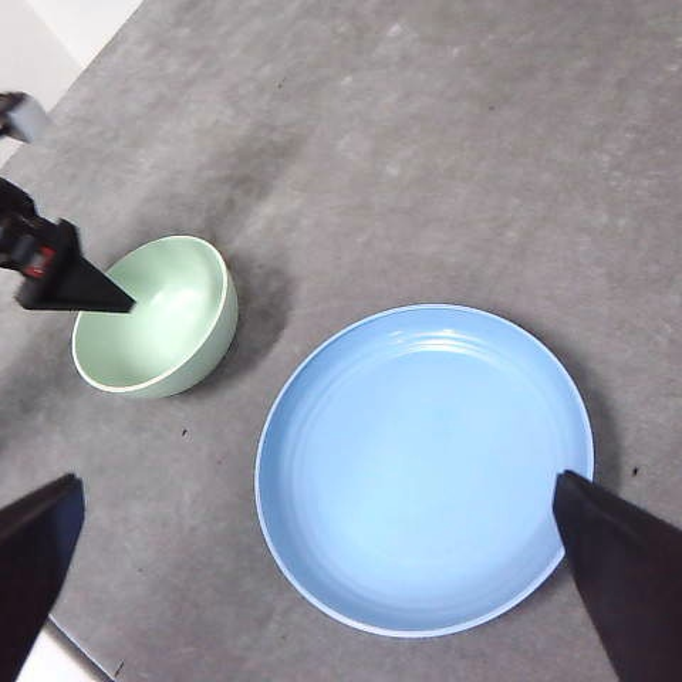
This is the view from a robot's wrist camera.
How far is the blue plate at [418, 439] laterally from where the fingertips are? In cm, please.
Looks like 6.1 centimeters right.
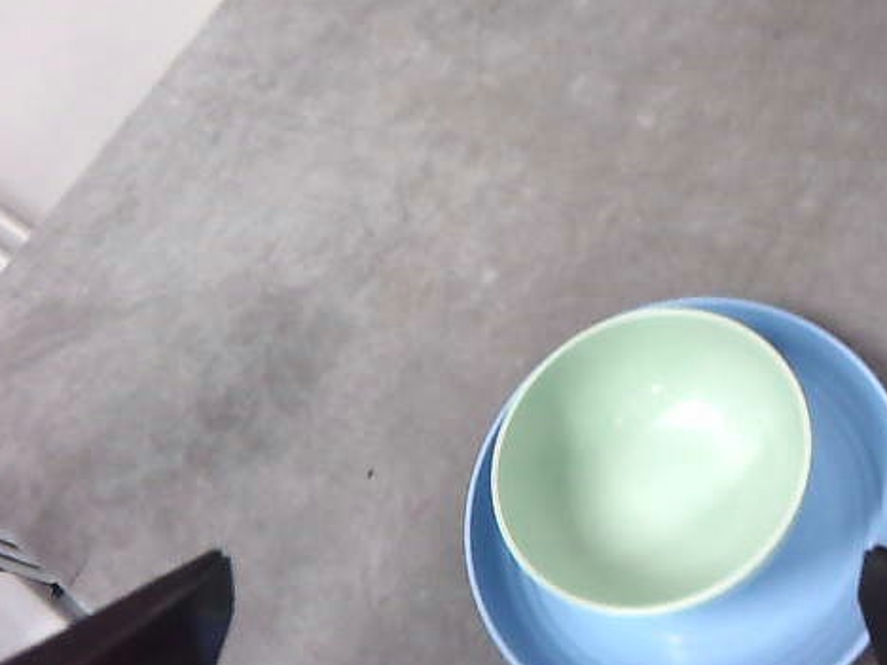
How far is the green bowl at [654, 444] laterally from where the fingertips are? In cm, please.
Looks like 5.2 centimeters right.
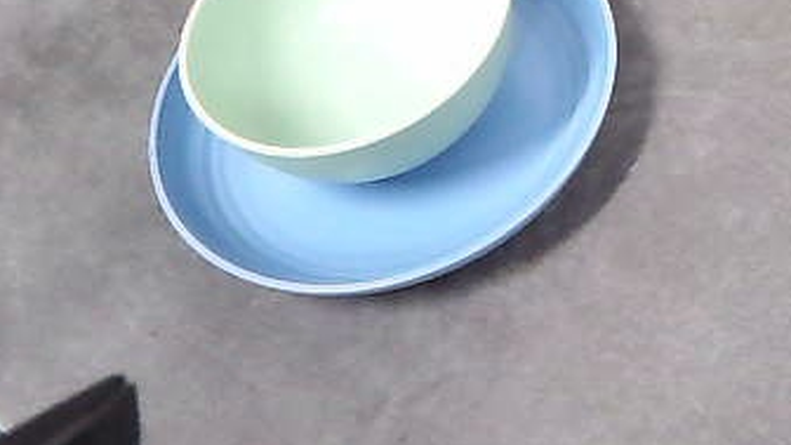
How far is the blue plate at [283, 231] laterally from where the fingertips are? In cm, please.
Looks like 9.7 centimeters left.
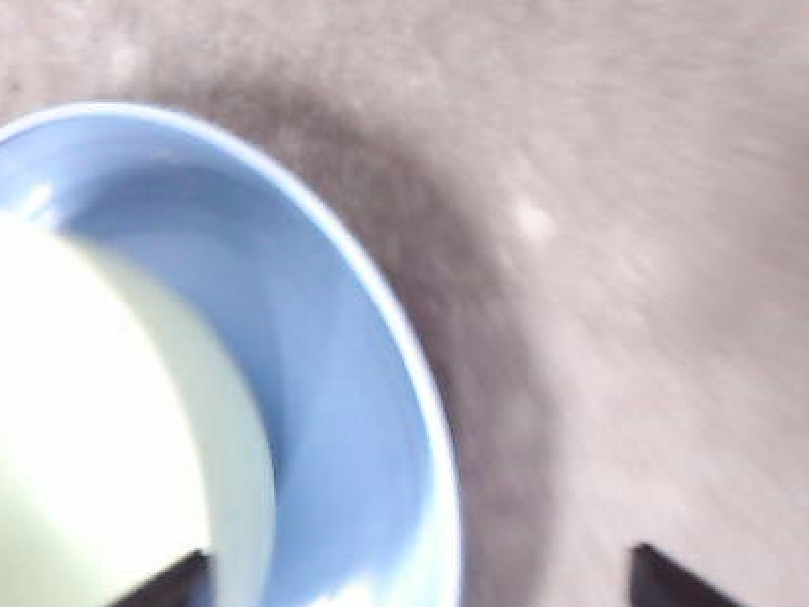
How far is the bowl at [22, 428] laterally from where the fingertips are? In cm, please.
Looks like 10.7 centimeters left.
